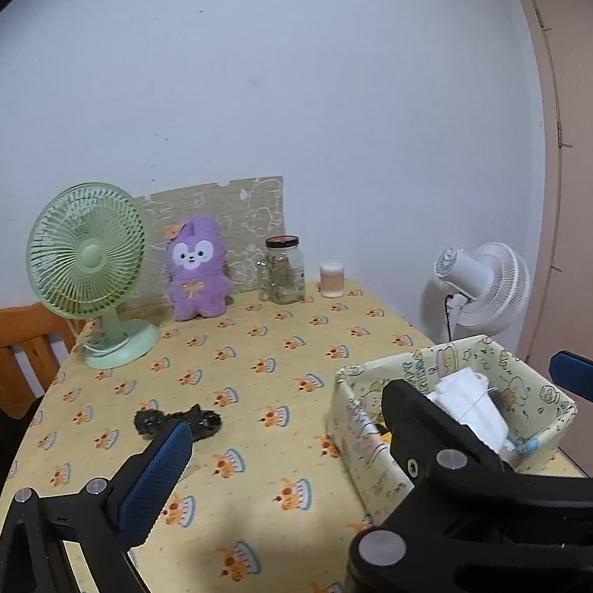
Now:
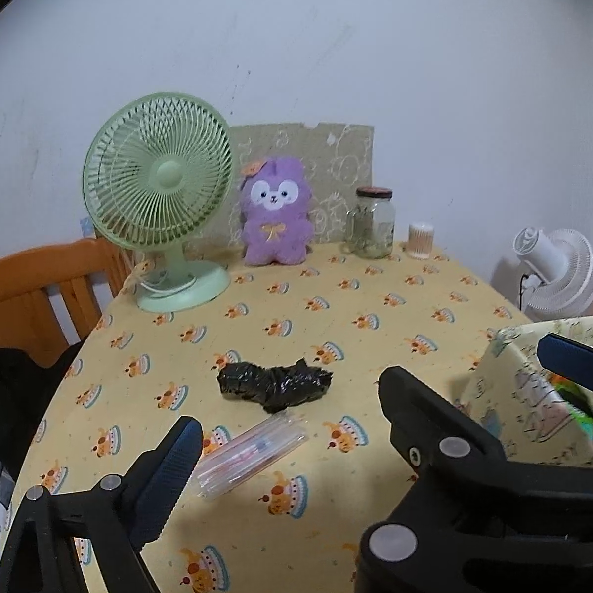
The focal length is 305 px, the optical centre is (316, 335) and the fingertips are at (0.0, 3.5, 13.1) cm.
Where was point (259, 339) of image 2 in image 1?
[173, 389]
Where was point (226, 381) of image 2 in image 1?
[138, 425]
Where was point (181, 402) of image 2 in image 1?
[112, 443]
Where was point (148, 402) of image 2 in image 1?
[90, 443]
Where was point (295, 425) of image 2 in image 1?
[194, 458]
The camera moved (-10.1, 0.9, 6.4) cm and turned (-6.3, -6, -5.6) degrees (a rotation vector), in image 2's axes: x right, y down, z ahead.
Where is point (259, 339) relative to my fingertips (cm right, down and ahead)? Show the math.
In image 1: (173, 389)
Lens distortion: too large to triangulate
Depth ≈ 38.1 cm
Right of the camera = (x - centre x) · depth / focal length = (259 - 316) · 38.1 / 305 = -7.1 cm
Down from the camera = (y - centre y) · depth / focal length = (339 - 335) · 38.1 / 305 = 0.5 cm
Offset = (right, down, depth) - fingertips = (-7.1, 0.5, 38.1) - (0.0, 3.5, 13.1) = (-7.1, -3.0, 25.0) cm
Would the fingertips close on that exact spot? no
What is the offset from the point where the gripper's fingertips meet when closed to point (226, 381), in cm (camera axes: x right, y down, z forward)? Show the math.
In image 1: (138, 425)
Lens distortion: too large to triangulate
Depth ≈ 26.2 cm
Right of the camera ≈ -8.1 cm
Down from the camera ≈ 4.1 cm
Offset = (right, down, depth) - fingertips = (-8.1, 4.1, 26.2) - (0.0, 3.5, 13.1) = (-8.1, 0.6, 13.1) cm
Would the fingertips close on that exact spot? no
